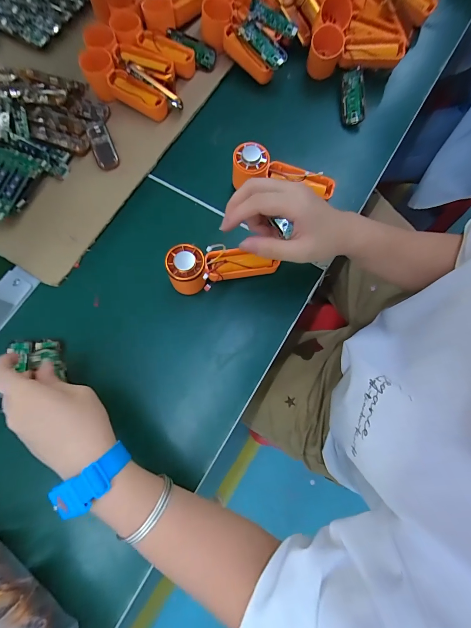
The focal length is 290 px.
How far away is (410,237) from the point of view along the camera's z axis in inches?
12.93

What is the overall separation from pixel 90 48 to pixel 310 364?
0.54 metres

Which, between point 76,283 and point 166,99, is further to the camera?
point 166,99

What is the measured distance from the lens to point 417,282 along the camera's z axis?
0.34 metres

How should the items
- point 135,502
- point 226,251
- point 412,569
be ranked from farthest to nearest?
1. point 226,251
2. point 135,502
3. point 412,569

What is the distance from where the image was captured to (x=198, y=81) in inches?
17.26

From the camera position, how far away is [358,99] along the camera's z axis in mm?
408

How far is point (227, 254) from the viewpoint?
339 millimetres

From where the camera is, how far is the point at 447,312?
27.8cm

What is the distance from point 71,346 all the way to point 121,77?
0.37 m

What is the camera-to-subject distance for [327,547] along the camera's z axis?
22.0cm

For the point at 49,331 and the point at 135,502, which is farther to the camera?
the point at 49,331

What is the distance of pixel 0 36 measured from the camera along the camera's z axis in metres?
0.47

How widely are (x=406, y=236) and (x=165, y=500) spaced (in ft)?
1.19

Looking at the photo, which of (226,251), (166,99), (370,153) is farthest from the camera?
(370,153)

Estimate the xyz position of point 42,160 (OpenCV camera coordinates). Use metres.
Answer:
(-0.259, -0.205, 0.388)

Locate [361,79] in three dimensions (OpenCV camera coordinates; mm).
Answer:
(176, -328, 406)

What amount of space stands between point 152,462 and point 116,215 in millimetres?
311

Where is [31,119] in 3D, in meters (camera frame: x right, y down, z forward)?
(-0.291, -0.277, 0.414)

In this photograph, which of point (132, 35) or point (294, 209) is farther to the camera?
point (132, 35)

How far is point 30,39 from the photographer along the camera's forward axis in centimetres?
46.2

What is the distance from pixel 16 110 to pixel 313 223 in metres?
0.47

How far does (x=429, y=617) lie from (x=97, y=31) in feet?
2.17
